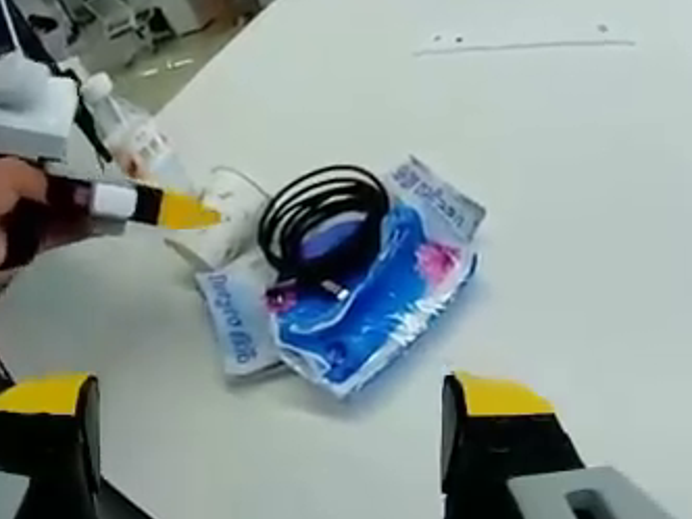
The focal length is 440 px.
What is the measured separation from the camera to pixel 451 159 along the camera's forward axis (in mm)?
381

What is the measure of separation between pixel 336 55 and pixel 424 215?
0.40 metres

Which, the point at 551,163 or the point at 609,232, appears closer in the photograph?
the point at 609,232

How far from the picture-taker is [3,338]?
1.359 feet

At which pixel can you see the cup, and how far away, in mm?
[236,194], 356 mm

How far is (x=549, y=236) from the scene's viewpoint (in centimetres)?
29.7

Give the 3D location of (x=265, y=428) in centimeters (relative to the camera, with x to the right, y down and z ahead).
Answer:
(-4.8, 11.3, 27.3)

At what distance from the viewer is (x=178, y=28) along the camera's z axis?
383.1 centimetres

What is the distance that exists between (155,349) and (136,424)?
0.07 meters

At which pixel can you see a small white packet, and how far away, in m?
[236, 313], 0.324 m

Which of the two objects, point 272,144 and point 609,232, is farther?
point 272,144

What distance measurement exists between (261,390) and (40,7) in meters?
5.58

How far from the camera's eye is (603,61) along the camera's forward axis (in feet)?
1.28

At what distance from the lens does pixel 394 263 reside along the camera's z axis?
0.965ft

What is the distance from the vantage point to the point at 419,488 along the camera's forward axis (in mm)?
221

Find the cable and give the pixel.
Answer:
(322, 217)

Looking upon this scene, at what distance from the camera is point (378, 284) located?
0.29 metres

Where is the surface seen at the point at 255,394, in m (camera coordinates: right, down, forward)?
(-0.059, 0.095, 0.292)

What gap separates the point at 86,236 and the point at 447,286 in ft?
0.86

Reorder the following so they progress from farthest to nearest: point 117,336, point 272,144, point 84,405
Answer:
point 272,144, point 117,336, point 84,405
